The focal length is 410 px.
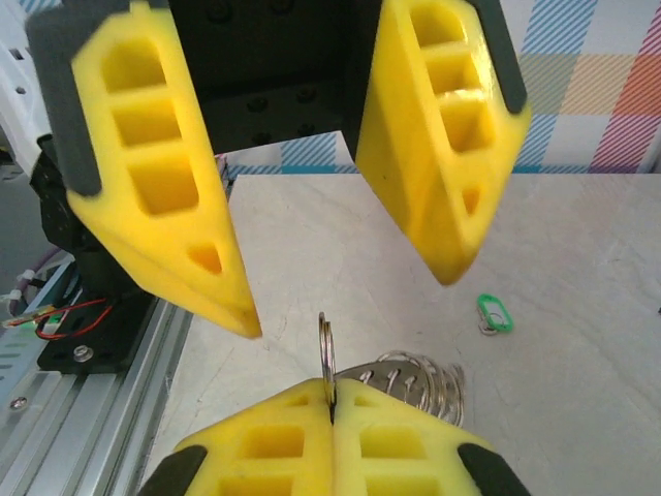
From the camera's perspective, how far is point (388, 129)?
0.10 m

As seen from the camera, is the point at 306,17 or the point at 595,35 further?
the point at 595,35

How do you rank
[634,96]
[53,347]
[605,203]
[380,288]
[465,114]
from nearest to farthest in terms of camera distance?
[465,114] < [53,347] < [380,288] < [605,203] < [634,96]

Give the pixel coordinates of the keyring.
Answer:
[326, 344]

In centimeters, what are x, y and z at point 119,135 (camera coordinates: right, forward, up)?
(-3.7, 7.1, 2.0)

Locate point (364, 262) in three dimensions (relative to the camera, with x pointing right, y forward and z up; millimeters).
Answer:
(41, 432, -14)

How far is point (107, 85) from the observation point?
73 mm

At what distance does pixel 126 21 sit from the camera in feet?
0.25

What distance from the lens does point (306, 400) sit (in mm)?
81

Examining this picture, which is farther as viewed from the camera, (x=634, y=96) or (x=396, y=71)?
(x=634, y=96)

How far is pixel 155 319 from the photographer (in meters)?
0.35

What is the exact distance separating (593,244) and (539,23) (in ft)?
1.05

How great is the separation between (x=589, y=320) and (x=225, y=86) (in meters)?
0.38

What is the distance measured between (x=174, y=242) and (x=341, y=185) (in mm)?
520

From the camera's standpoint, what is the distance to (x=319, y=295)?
39.1 cm

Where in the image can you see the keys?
(407, 376)

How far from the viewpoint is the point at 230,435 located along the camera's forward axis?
0.07m

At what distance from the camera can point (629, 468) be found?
259 millimetres

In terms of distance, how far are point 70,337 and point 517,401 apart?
35.3 cm
